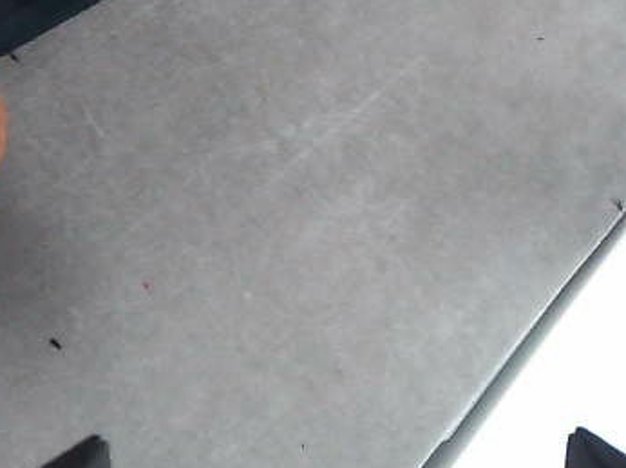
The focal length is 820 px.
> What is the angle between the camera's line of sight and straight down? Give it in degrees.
Around 28°
